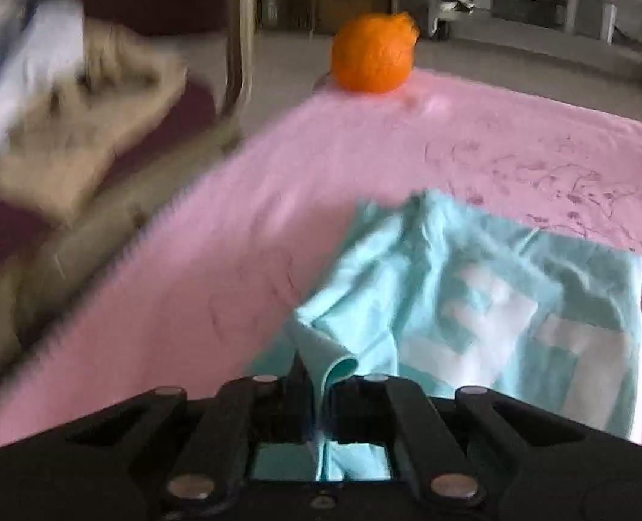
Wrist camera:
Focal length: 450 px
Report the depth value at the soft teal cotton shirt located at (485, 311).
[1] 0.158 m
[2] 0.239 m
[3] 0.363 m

[2]

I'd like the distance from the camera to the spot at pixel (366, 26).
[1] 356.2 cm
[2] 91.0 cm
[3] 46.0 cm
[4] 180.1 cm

[3]

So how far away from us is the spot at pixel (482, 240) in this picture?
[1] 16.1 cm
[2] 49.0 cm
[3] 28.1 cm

[3]

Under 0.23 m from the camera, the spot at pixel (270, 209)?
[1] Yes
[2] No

[2]

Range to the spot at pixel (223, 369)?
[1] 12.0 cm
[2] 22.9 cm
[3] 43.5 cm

[2]

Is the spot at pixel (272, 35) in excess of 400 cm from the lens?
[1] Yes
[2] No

[2]

